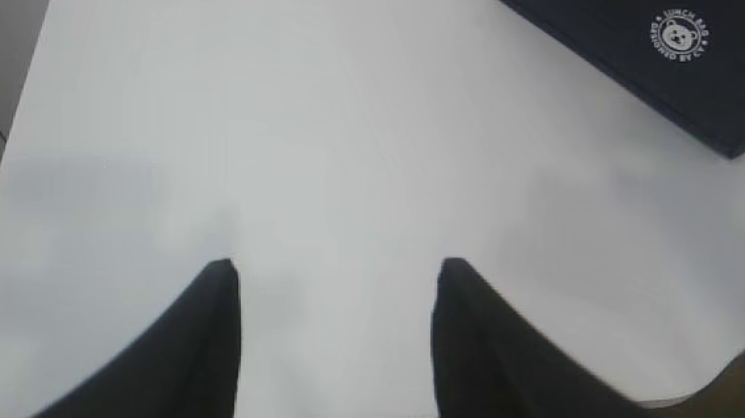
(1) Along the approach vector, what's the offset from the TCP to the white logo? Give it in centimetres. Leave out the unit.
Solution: 25.1
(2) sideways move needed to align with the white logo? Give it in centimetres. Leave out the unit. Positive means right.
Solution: +18.9
